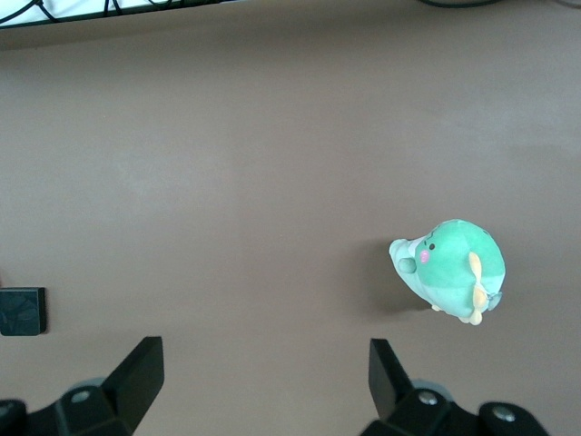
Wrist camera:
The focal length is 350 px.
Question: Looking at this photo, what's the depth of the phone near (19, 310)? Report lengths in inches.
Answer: 24.2in

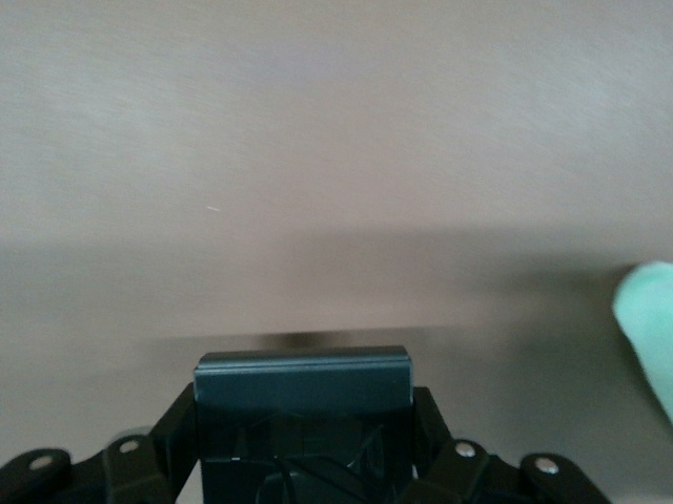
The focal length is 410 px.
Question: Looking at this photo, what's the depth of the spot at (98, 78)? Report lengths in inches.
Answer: 6.4in

